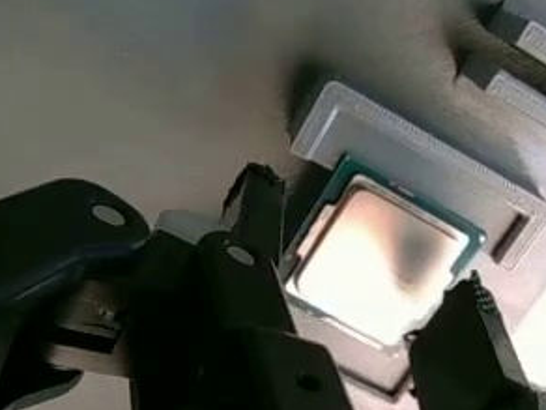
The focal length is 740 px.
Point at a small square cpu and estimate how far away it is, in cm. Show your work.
Position in the image: (380, 253)
Opposite edges: (342, 328), (414, 195)
Size in pixels = sqrt((414 - 342)^2 + (328 - 195)^2) = 151 px
True size ≈ 3.5 cm
Distance from the camera = focal length * true size / size in pixels = 740 * 3.5 / 151 = 17.2 cm
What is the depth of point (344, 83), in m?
0.16
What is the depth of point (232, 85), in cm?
16.3
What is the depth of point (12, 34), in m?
0.16
